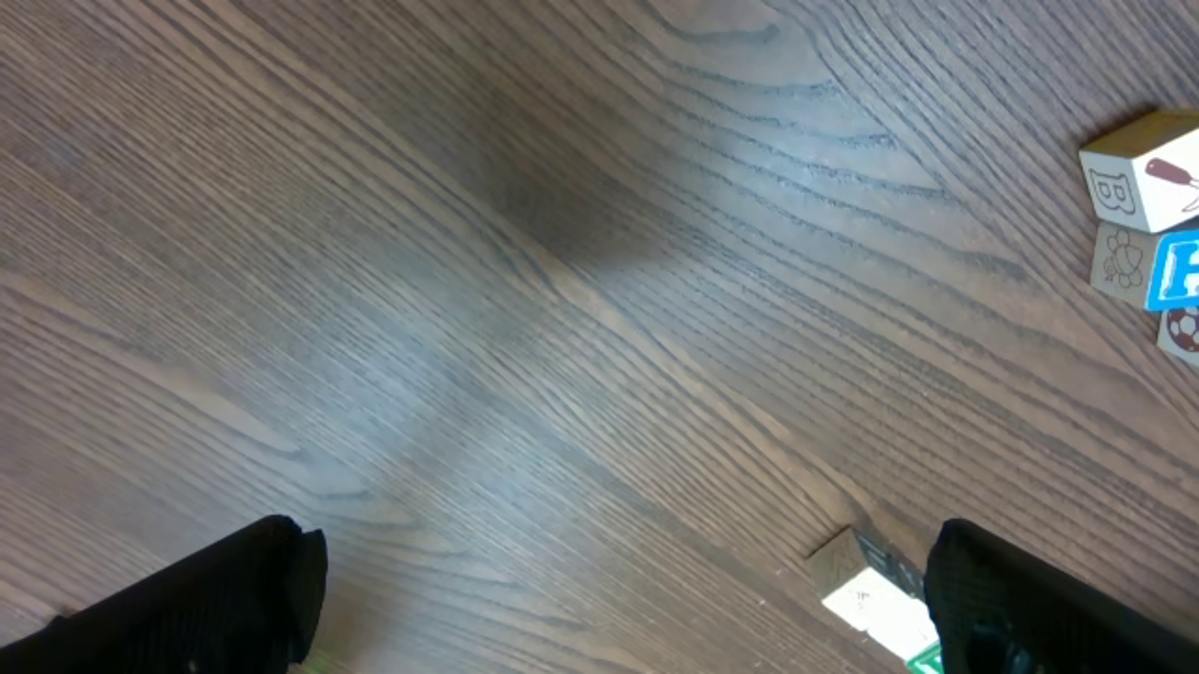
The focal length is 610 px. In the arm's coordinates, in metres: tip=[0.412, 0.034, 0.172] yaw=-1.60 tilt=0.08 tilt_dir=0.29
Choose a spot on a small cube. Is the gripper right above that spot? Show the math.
Small cube: at (1143, 160)
Going straight down, the gripper lands at: (610, 262)
Offset right in the image ≈ 0.182 m
Offset up in the image ≈ 0.048 m
Image right, in the arm's axes = (cos(yaw), sin(yaw)) = (cos(-1.60), sin(-1.60)) = (-0.029, -1.000)
Image up, in the arm's axes = (-sin(yaw), cos(yaw)) = (1.000, -0.029)
Move = offset right · image right + offset up · image up = 0.182 · (-0.029, -1.000) + 0.048 · (1.000, -0.029) = (0.043, -0.183) m
Goal = tip + move = (0.412, 0.034) + (0.043, -0.183) = (0.455, -0.149) m
Length of the move = √(0.043² + (-0.183)²) = 0.188 m
Lined up (within 0.02 m)? 0.188 ≥ 0.02, so no
